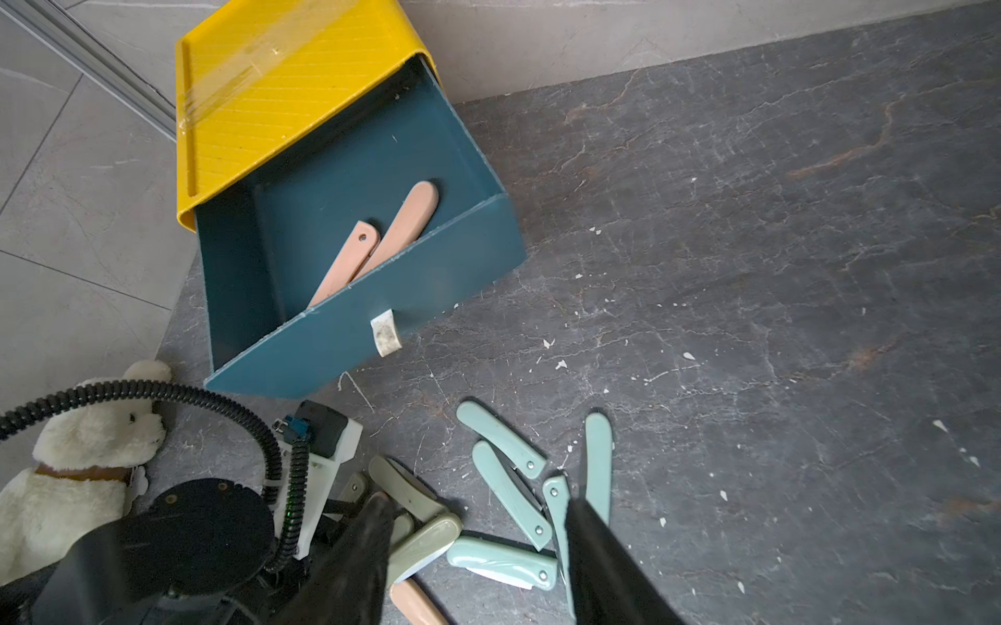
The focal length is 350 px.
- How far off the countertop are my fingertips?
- The tips are 24.5 cm up.
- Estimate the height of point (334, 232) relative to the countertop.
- Its height is 15.7 cm.
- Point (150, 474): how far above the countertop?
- Its height is 0.0 cm.
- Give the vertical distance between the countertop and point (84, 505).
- It's 5.1 cm up.
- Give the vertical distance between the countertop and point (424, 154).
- It's 15.8 cm up.
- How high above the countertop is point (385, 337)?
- It's 18.7 cm up.
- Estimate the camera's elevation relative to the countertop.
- The camera is at 34.8 cm.
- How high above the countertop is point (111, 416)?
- Its height is 6.6 cm.
